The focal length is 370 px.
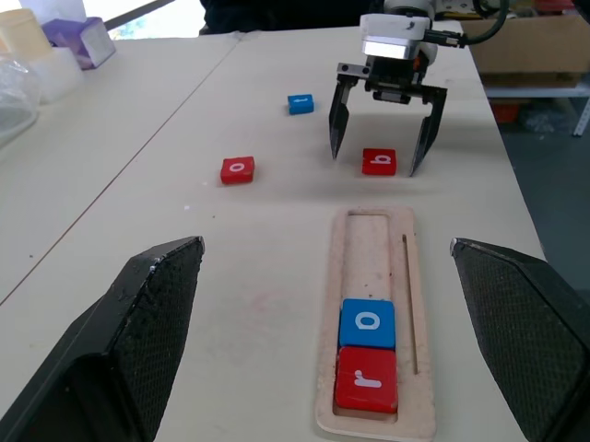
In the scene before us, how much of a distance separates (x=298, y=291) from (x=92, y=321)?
17.9 cm

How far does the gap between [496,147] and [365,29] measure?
17.2 centimetres

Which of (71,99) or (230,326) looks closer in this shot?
(230,326)

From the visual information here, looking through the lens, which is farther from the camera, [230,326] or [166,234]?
[166,234]

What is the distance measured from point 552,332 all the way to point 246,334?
0.575 ft

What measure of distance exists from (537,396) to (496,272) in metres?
0.03

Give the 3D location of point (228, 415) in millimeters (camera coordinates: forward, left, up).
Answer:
(182, 32, -97)

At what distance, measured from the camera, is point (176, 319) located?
80mm

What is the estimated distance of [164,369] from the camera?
2.89 inches

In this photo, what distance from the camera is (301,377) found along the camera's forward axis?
0.19 metres

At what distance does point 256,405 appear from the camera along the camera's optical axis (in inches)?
7.26

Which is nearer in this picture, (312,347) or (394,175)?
(312,347)

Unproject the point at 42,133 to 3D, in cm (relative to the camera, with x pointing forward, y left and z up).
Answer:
(44.9, 31.1, 11.5)

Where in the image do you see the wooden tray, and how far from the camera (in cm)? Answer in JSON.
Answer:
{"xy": [417, 277], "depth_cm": 23.0}

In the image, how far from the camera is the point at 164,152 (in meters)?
0.38

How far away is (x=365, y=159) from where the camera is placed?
326 mm

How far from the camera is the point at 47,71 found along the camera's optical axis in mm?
500

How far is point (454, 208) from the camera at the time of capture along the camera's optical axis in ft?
0.92
